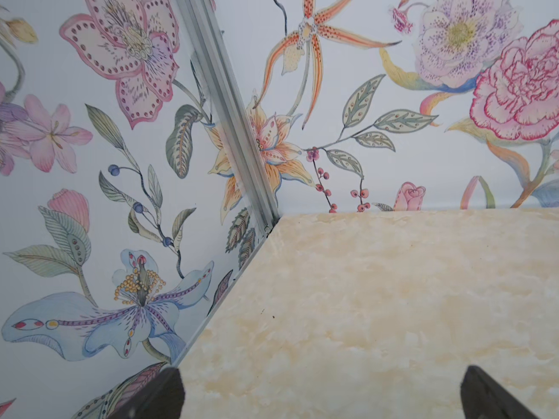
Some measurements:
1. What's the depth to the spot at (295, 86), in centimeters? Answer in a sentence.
Along the camera's viewing axis, the spot at (295, 86) is 45.6 centimeters out.
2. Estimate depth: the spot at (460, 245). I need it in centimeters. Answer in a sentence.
Looking through the camera, the spot at (460, 245) is about 35.0 centimeters away.
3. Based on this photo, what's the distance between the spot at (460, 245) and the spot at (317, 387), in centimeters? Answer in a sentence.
The direct distance between the spot at (460, 245) and the spot at (317, 387) works out to 24.9 centimeters.
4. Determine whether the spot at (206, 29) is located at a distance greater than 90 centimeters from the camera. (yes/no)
No
